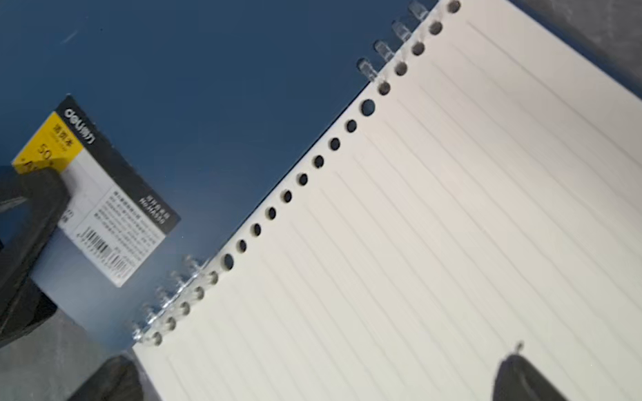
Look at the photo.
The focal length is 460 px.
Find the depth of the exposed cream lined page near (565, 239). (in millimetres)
146 mm
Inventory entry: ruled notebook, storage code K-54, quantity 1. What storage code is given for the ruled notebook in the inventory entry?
The storage code given is K-54.
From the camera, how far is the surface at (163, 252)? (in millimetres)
198 mm
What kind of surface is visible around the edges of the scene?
A plain grey surface.
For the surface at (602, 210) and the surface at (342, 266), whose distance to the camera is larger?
The surface at (342, 266)
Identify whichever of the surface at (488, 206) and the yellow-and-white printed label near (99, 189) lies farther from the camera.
The yellow-and-white printed label near (99, 189)
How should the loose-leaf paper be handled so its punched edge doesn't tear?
Gently, without tugging at the holes.
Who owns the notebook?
The photo doesn't show who owns it, so I can't tell.
